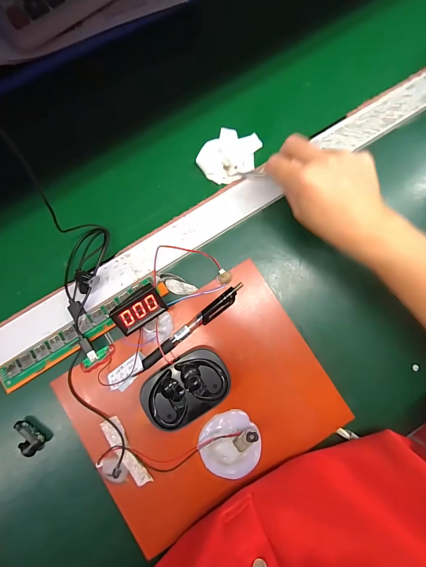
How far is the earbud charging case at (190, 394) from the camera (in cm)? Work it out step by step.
Opposite edges: (146, 415), (225, 365)
Physical span across the view ~ 9.4 cm
Span in pixels = sqrt((225 - 146)**2 + (415 - 365)**2) = 93 px
Focal length ~ 300 px
Depth = focal length * physical span / span in pixels = 300 * 9.4 / 93 = 30.3 cm
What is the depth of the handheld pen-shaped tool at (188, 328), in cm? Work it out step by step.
Opposite edges: (136, 373), (242, 286)
Physical span across the view ~ 14.5 cm
Span in pixels = sqrt((242 - 136)**2 + (373 - 286)**2) = 137 px
Depth = focal length * physical span / span in pixels = 300 * 14.5 / 137 = 31.8 cm
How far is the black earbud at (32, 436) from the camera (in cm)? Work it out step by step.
Opposite edges: (14, 424), (40, 450)
Physical span across the view ~ 4.0 cm
Span in pixels = sqrt((40 - 14)**2 + (450 - 424)**2) = 37 px
Depth = focal length * physical span / span in pixels = 300 * 4.0 / 37 = 32.4 cm
